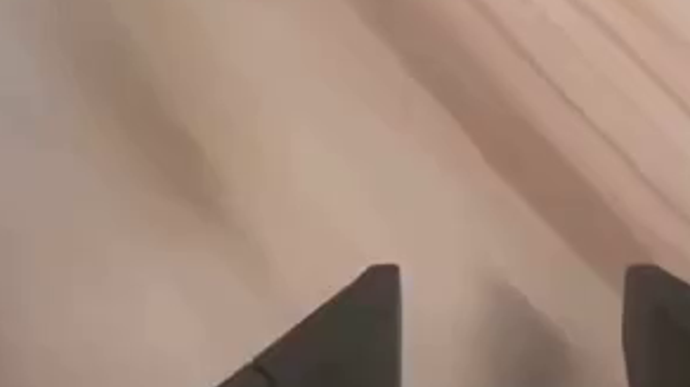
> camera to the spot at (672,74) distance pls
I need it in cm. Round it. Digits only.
35
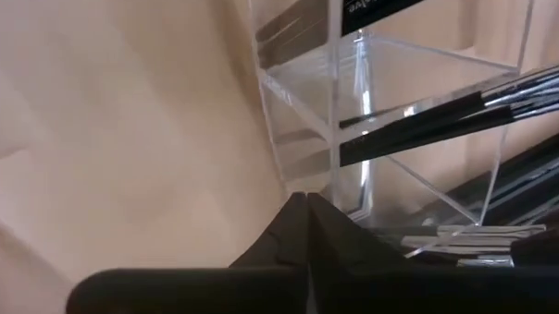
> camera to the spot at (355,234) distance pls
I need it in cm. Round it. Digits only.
7
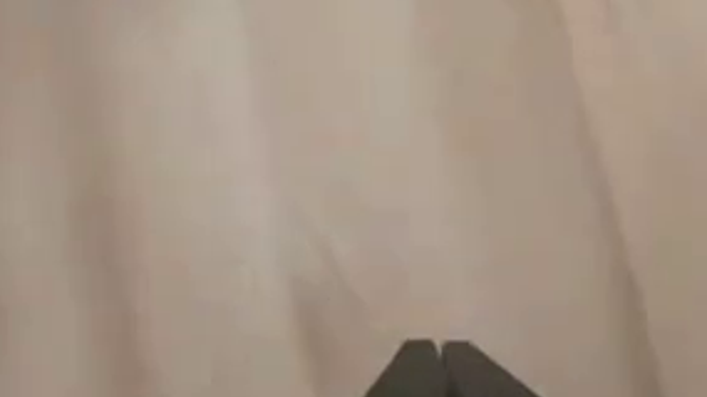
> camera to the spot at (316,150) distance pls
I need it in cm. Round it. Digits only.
22
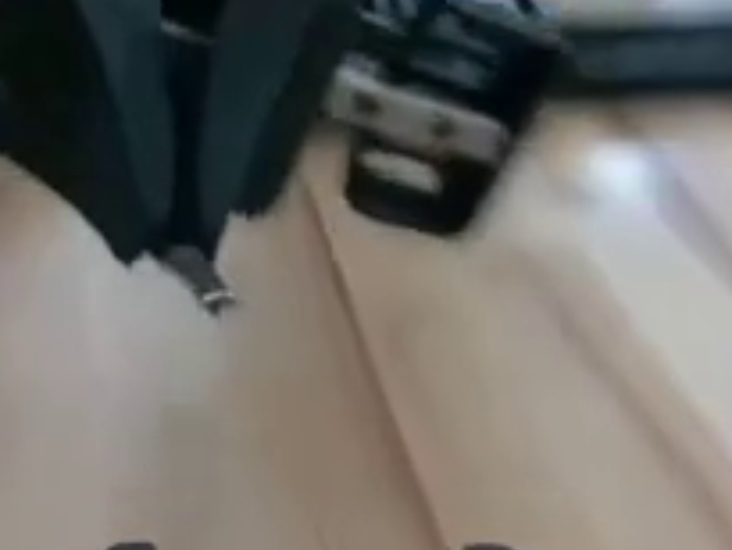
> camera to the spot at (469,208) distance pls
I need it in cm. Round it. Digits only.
29
